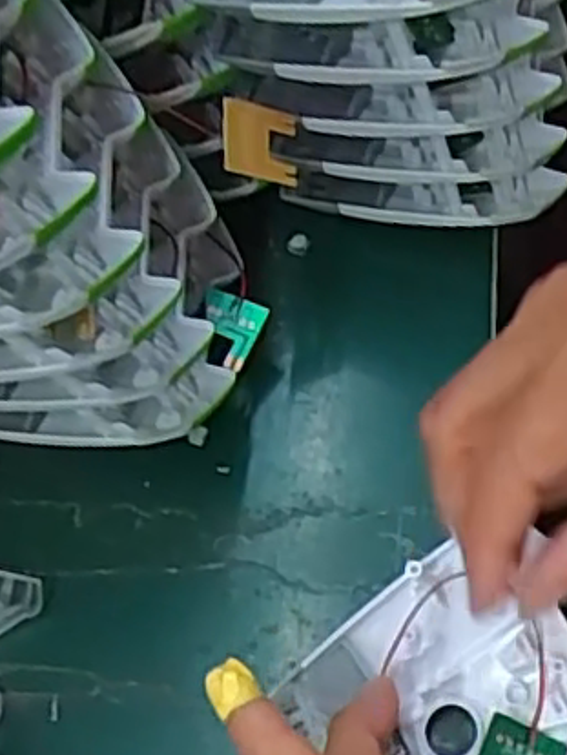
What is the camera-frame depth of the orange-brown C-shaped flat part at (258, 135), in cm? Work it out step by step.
Opposite edges: (259, 104), (259, 181)
Actual size across the line of sight: about 2.5 cm
Apparent size = 181 - 104 = 77 px
Focal length: about 1040 px
Distance = focal length * actual size / apparent size = 1040 * 2.5 / 77 = 33.8 cm
